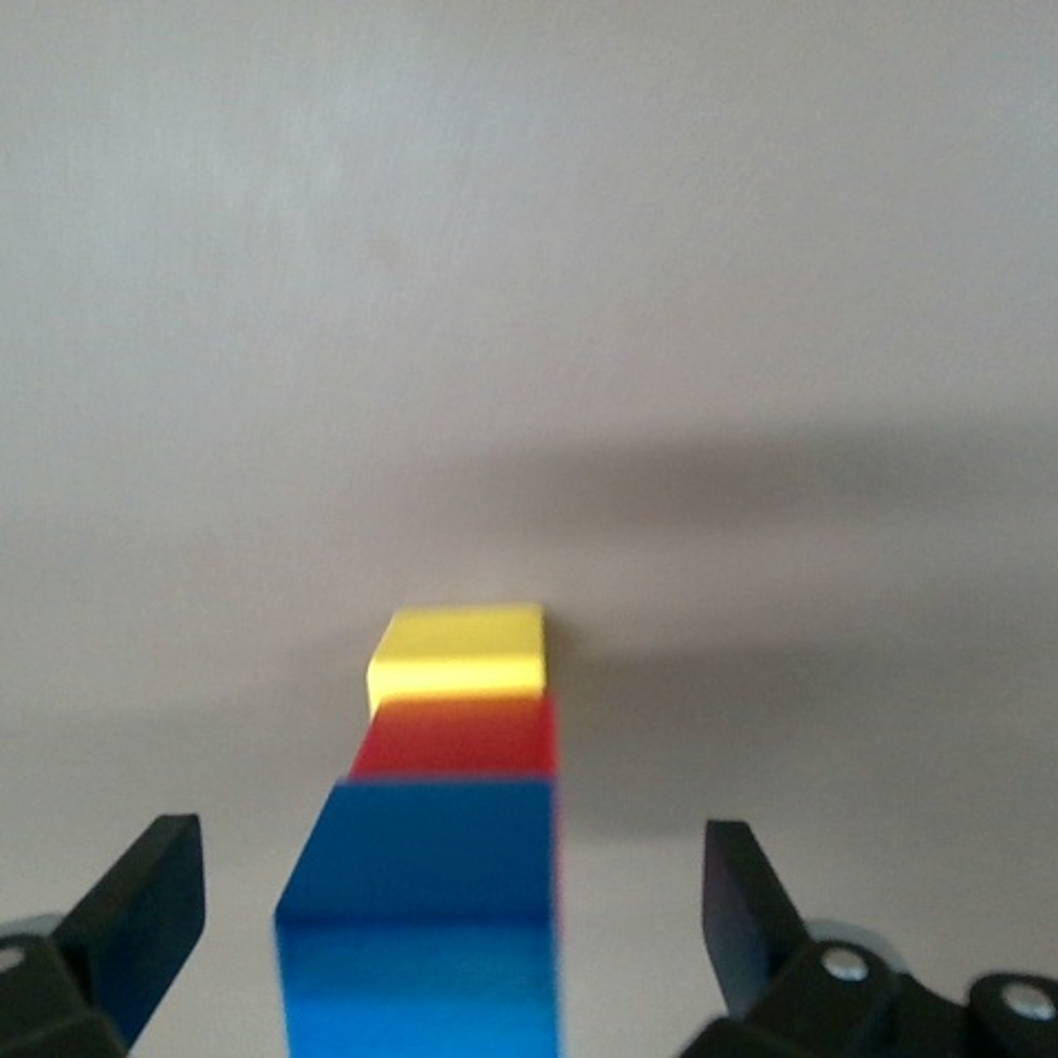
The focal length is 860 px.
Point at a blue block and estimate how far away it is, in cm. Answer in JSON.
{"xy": [428, 913], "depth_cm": 14.5}
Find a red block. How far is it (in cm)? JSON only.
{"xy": [459, 739], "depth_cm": 21.4}
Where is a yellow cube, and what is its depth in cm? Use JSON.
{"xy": [459, 649], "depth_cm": 25.0}
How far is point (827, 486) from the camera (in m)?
0.273
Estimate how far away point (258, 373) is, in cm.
27.0
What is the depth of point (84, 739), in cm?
30.2
